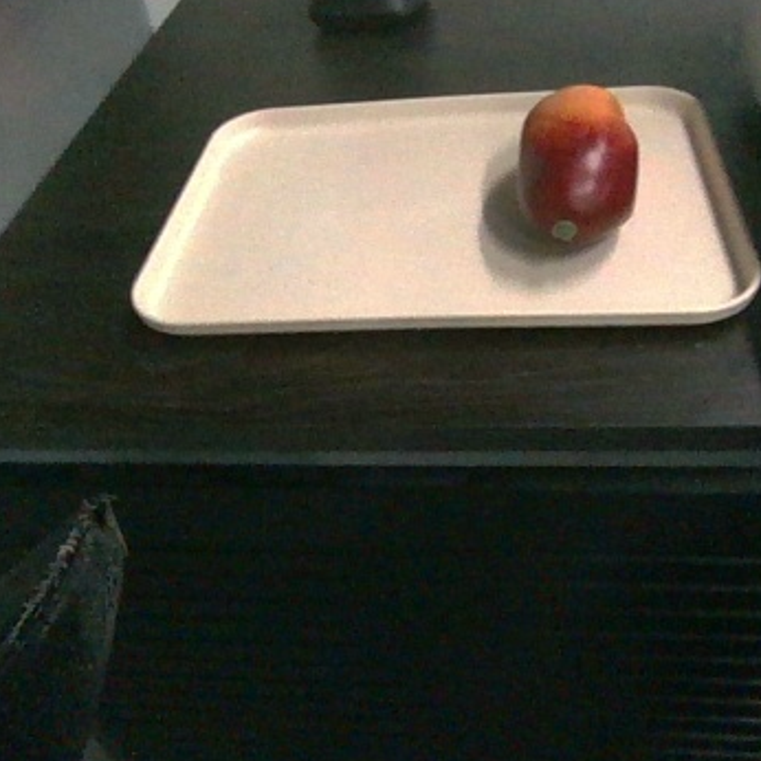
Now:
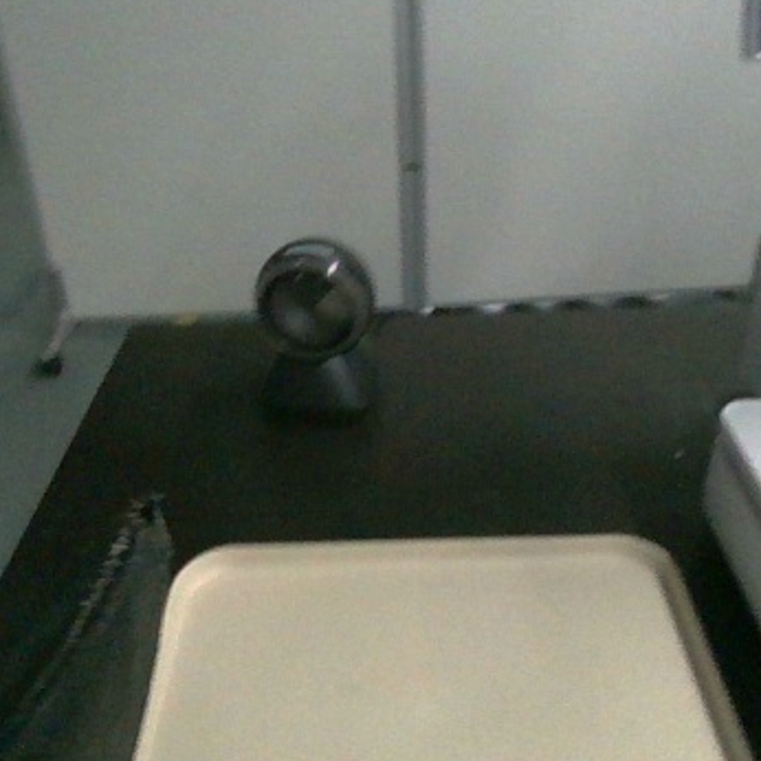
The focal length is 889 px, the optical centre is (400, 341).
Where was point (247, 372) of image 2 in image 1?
[302, 3]
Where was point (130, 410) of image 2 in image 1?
[190, 35]
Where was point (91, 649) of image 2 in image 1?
on the gripper
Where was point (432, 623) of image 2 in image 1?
[454, 160]
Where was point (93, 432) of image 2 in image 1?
[154, 51]
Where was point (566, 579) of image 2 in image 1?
hidden
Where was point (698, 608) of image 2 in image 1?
[721, 140]
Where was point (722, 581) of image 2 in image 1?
[751, 122]
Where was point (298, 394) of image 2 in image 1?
[345, 5]
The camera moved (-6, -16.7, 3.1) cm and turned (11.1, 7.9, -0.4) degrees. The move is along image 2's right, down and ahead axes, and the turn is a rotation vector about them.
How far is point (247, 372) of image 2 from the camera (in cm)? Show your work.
In image 1: (302, 3)
Lens distortion: small
Without the rotation = (302, 3) rotated by (-11.1, -7.9, 0.4) degrees = (185, 182)
Disparity in y = 182 - 372 = -190 px
Pixels from centre = 182 - 341 = -159 px
Depth = (focal length * move down - pixels from centre * move ahead) / disparity = (889 * (-16.7) - (-159) * 3.1) / (-190) = (-14846.3 - (-492.9)) / (-190) = -14353.4 / (-190) = 75.5 cm
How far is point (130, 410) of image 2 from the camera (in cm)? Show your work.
In image 1: (190, 35)
Lens distortion: small
Without the rotation = (190, 35) rotated by (-11.1, -7.9, 0.4) degrees = (70, 207)
Disparity in y = 207 - 410 = -203 px
Pixels from centre = 207 - 341 = -134 px
Depth = (focal length * move down - pixels from centre * move ahead) / disparity = (889 * (-16.7) - (-134) * 3.1) / (-203) = (-14846.3 - (-415.4)) / (-203) = -14430.9 / (-203) = 71.1 cm
